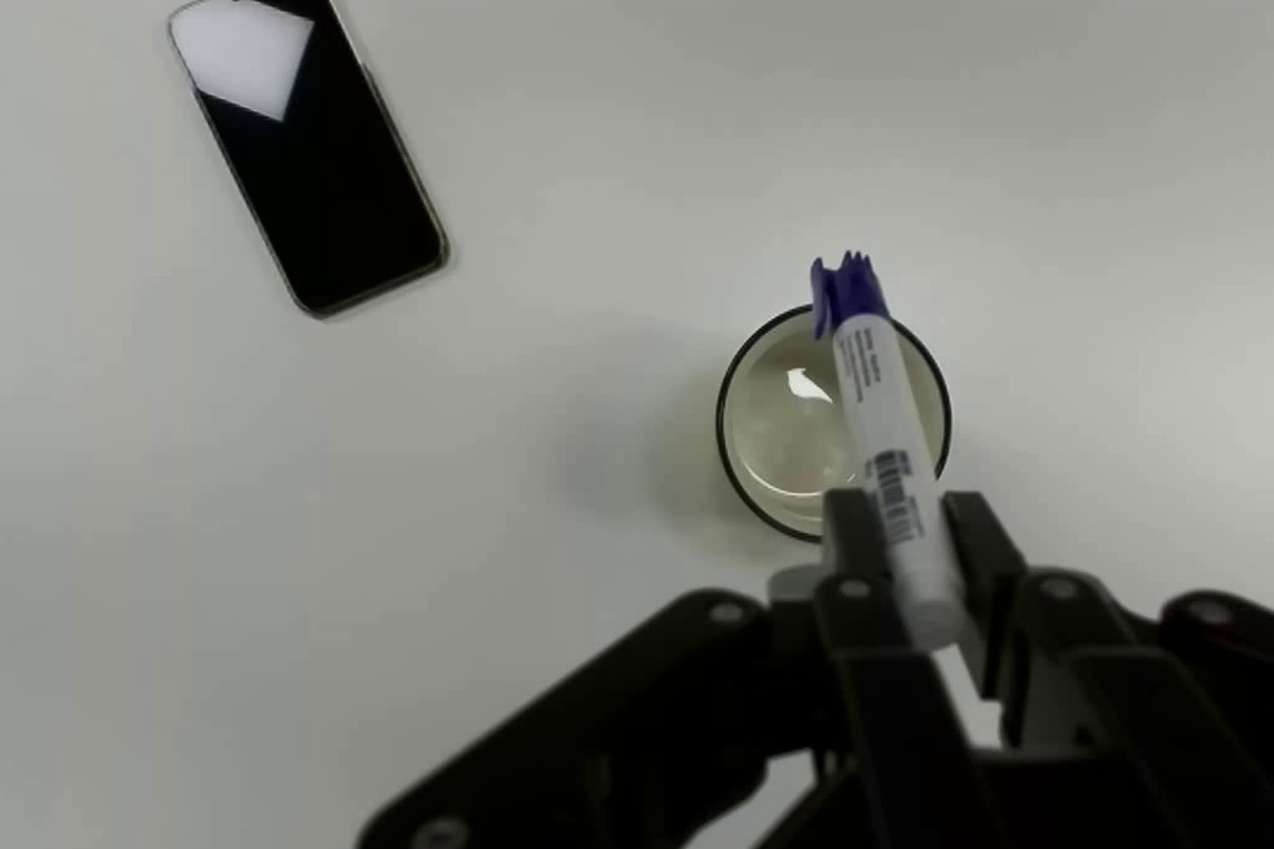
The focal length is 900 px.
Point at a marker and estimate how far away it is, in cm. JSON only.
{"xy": [849, 300], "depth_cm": 20.3}
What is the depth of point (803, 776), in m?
0.44
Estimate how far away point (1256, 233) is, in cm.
47.1
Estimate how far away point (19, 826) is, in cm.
40.7
